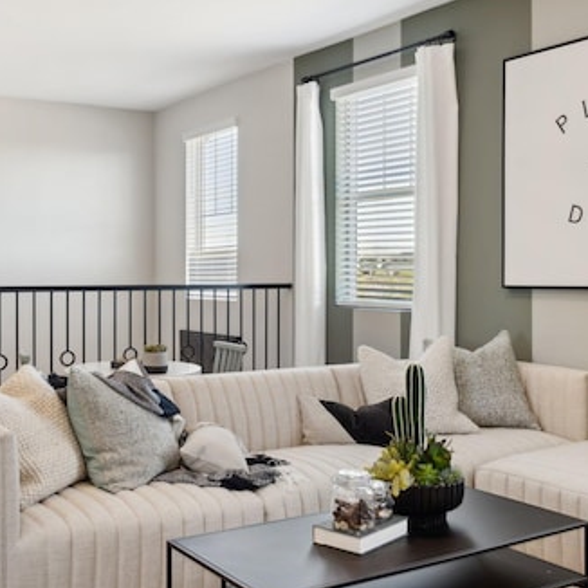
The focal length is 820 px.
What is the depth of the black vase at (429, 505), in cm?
223.0
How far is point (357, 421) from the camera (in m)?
3.61
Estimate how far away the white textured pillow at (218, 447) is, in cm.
302.9
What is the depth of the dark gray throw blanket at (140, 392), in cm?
310.4
